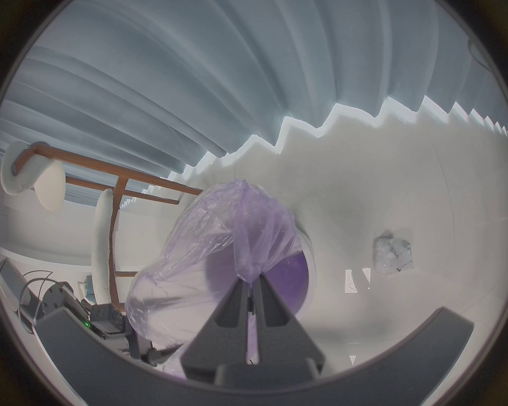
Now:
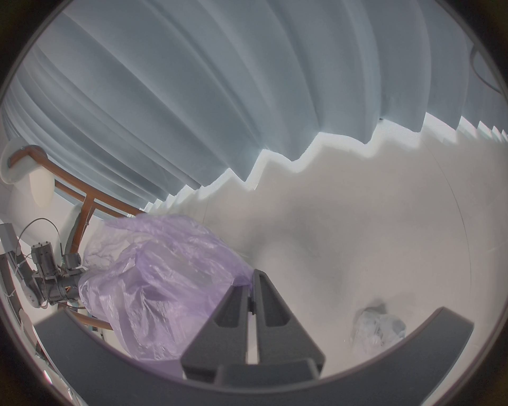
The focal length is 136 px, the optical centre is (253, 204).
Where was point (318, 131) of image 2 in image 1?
[335, 102]
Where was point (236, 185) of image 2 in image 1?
[262, 149]
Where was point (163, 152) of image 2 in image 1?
[193, 123]
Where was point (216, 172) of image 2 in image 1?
[243, 139]
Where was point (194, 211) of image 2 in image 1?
[220, 177]
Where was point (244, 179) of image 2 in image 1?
[273, 143]
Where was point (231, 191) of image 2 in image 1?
[258, 155]
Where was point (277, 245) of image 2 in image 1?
[311, 196]
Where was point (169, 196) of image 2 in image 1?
[187, 167]
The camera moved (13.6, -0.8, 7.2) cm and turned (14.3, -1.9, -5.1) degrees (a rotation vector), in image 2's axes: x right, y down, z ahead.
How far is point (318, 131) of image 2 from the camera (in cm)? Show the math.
Match in image 1: (335, 102)
Lens distortion: too large to triangulate
Estimated depth ≈ 38.1 cm
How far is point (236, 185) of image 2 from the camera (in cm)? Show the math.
Match in image 1: (262, 149)
Lens distortion: small
With the camera's turn undone = (262, 149) rotated by (-14.3, 1.9, 5.1) degrees = (269, 187)
Parallax in x = 269 − 236 = 33 px
Pixels from centre = 269 − 253 = 16 px
Depth = (focal length × move right − pixels from centre × move ahead) ÷ parallax = (136 × 13.6 − 16 × 7.2) ÷ 33 = (1849.6 − 115.2) ÷ 33 = 1734.4 ÷ 33 = 52.6 cm
